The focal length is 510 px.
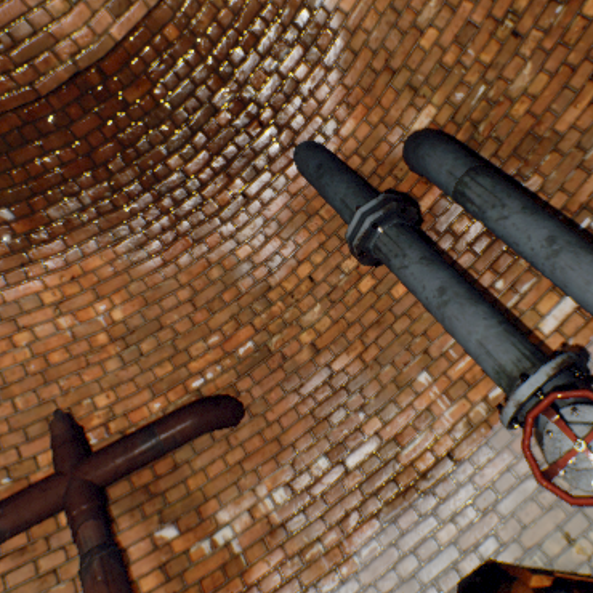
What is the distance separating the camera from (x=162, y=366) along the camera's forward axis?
366 cm

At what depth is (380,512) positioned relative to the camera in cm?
316

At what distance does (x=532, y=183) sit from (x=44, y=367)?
10.9ft

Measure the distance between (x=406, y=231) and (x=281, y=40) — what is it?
4.97 ft

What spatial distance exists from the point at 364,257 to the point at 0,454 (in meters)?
2.50

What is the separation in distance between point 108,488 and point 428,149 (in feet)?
9.38

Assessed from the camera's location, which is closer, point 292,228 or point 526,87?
point 526,87

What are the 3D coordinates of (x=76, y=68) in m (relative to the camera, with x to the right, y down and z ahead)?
(-1.23, -1.30, 2.90)

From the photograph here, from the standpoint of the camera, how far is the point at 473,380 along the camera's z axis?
317 centimetres

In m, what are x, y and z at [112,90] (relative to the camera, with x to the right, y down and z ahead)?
(-1.11, -1.27, 3.15)

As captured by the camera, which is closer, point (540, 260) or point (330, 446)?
point (540, 260)

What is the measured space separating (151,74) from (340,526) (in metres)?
3.00

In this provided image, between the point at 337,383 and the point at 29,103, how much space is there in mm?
2553

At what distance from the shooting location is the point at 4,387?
11.2 ft

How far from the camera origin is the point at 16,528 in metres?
3.14

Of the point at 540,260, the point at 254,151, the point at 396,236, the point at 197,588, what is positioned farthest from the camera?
the point at 254,151

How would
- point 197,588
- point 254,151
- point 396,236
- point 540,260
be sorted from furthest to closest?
point 254,151, point 197,588, point 396,236, point 540,260

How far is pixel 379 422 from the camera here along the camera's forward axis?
11.1 ft

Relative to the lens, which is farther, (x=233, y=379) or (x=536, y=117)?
(x=233, y=379)

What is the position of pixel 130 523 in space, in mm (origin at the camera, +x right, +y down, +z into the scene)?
(-986, 1355, 3357)

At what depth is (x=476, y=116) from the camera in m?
3.19

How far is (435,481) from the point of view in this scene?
123 inches

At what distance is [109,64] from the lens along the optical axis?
120 inches
